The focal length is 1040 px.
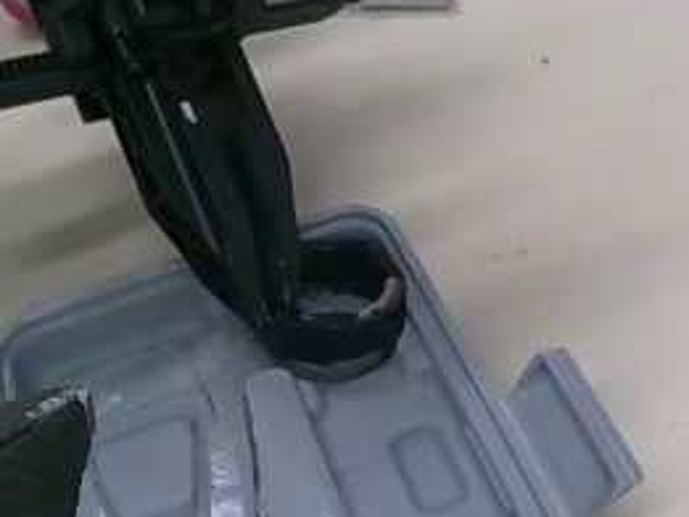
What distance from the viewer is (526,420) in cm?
24.8

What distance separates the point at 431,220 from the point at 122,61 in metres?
0.110

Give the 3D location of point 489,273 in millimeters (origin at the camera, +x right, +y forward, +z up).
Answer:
(43, 308, -4)

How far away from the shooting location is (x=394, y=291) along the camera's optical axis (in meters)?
0.272

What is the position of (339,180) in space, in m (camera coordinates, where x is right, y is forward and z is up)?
(-0.002, 0.340, 0.025)

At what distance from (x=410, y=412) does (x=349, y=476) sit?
0.023m

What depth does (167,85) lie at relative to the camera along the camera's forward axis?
10.26 inches

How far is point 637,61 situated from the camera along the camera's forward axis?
360 millimetres

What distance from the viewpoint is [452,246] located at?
315 millimetres

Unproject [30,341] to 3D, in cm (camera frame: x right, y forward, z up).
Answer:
(-8.9, 29.3, -2.3)

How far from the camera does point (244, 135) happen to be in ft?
0.881

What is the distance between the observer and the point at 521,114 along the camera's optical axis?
0.350 m

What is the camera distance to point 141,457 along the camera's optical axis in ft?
0.874

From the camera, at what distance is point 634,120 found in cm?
34.2
